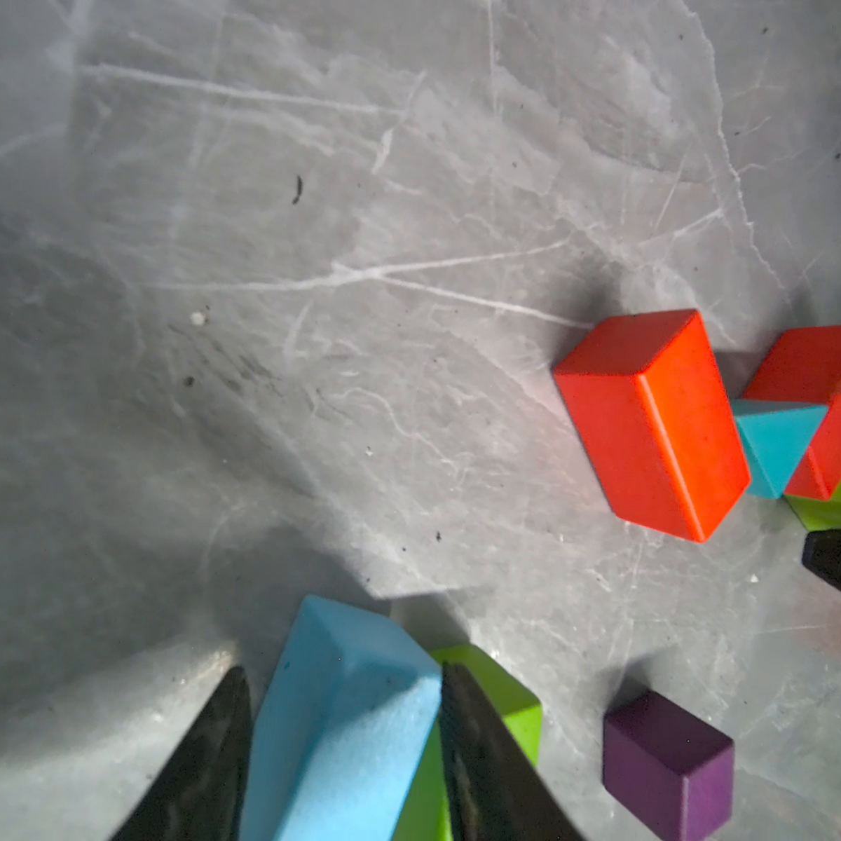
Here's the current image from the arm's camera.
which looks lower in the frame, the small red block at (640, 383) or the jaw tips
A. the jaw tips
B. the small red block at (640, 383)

A

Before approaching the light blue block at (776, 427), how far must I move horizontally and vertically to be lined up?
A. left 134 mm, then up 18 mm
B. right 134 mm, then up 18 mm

B

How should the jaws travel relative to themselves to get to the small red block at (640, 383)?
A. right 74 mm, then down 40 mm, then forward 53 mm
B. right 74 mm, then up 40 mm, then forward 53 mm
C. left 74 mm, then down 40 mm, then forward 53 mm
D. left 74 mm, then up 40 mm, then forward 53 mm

B

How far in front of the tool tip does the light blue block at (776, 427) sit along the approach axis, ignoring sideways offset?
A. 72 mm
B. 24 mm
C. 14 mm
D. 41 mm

A

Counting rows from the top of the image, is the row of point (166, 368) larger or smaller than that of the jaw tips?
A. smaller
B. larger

A

